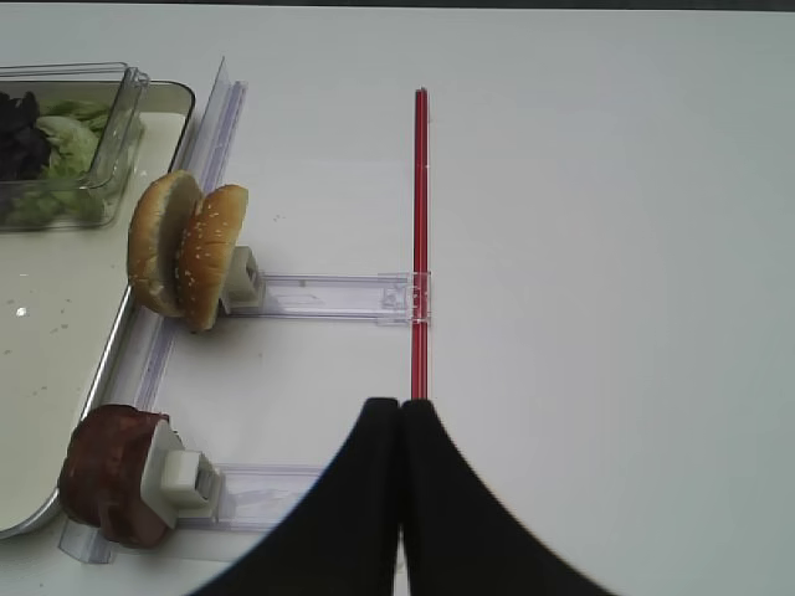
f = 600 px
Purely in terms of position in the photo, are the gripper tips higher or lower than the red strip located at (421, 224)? lower
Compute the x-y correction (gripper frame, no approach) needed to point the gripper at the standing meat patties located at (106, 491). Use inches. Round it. left: 5 in; down: 5 in
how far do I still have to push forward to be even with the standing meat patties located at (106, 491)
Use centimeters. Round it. 12 cm
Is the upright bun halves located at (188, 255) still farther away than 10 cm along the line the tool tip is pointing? yes
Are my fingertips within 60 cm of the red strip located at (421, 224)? yes
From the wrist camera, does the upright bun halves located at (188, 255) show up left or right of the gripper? left
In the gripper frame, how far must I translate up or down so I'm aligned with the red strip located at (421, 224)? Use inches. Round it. down: 2 in
